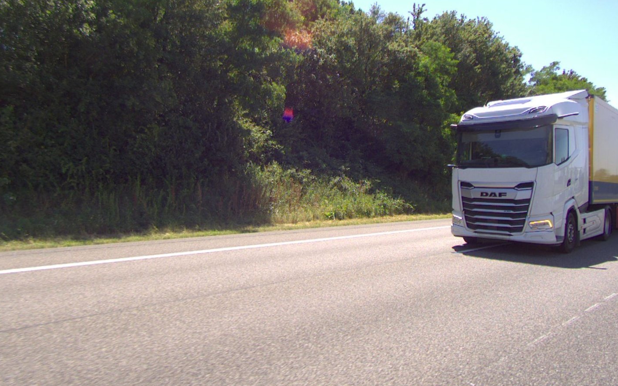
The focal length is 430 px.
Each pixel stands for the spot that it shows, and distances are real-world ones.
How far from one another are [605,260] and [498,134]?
359 cm

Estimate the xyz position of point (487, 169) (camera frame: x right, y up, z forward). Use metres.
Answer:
(4.86, 0.58, 10.93)

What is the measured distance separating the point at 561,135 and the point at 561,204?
1549 mm

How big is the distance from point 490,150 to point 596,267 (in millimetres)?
4605

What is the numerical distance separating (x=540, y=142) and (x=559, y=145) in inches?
48.6

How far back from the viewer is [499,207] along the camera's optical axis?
10.7 meters

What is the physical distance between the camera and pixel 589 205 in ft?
38.4

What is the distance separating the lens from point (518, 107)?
10649 mm

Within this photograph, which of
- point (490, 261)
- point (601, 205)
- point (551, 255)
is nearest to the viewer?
point (490, 261)

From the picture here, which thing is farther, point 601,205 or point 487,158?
point 601,205

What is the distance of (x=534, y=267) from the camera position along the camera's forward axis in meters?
8.24

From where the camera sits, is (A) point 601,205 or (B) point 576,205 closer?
(B) point 576,205

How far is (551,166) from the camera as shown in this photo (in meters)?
9.99

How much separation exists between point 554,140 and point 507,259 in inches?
125

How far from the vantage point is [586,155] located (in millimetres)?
11368

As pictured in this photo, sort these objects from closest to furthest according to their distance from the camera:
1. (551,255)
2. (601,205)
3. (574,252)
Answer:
(551,255) < (574,252) < (601,205)

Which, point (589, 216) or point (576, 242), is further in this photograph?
point (589, 216)

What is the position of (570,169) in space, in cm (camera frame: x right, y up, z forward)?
(652, 54, 1037)

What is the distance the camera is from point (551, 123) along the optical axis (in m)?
10.3

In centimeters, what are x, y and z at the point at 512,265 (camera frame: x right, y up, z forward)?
(420, -133, 841)

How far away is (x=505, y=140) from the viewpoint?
1254 cm

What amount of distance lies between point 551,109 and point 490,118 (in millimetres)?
1353

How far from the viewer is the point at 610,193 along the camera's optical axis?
42.5 feet
